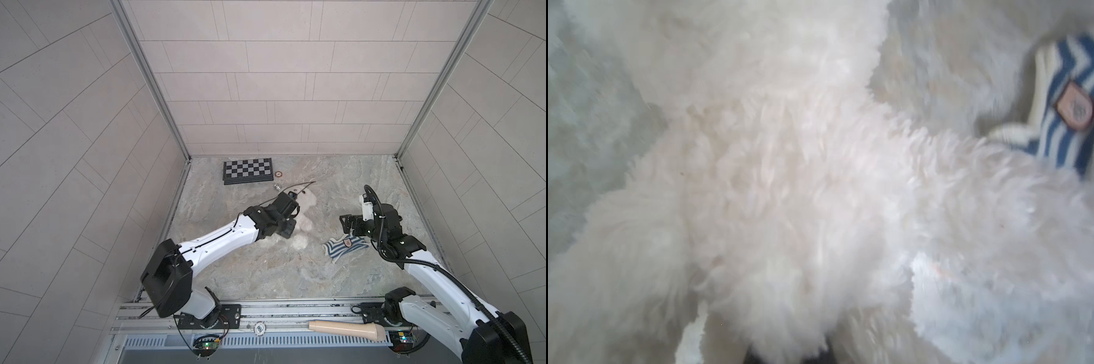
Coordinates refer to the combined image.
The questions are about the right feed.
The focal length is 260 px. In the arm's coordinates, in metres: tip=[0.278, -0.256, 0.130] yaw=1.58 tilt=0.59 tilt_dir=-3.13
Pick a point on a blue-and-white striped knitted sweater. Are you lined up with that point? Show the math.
Blue-and-white striped knitted sweater: pixel (1085, 96)
Where the gripper would land: (786, 241)
Offset right in the picture ≈ 0.245 m
Offset up in the picture ≈ 0.111 m
Picture right, in the arm's axes = (cos(yaw), sin(yaw)) = (cos(1.58), sin(1.58)) = (-0.009, 1.000)
Picture up, in the arm's axes = (-sin(yaw), cos(yaw)) = (-1.000, -0.009)
Move = offset right · picture right + offset up · picture up = 0.245 · (-0.009, 1.000) + 0.111 · (-1.000, -0.009) = (-0.113, 0.244) m
Goal = tip + move = (0.278, -0.256) + (-0.113, 0.244) = (0.165, -0.012) m
Distance to move = √((-0.113)² + 0.244²) = 0.269 m
Lined up (within 0.02 m)? 0.269 ≥ 0.02, so no
